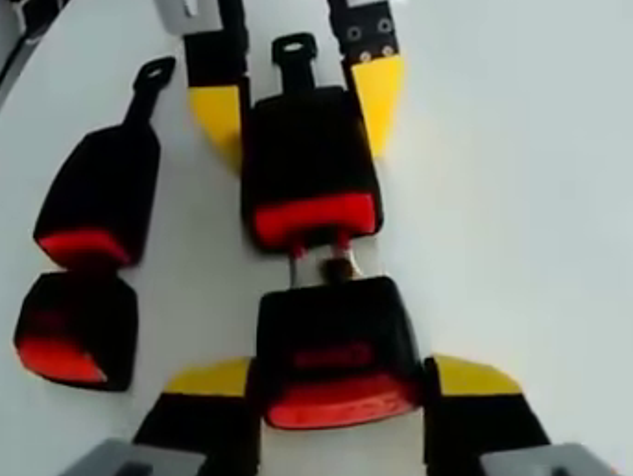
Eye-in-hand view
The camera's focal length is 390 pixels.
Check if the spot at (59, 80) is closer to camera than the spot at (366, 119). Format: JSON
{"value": false}
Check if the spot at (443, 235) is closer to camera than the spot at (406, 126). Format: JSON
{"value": true}
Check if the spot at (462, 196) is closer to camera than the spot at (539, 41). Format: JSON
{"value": true}
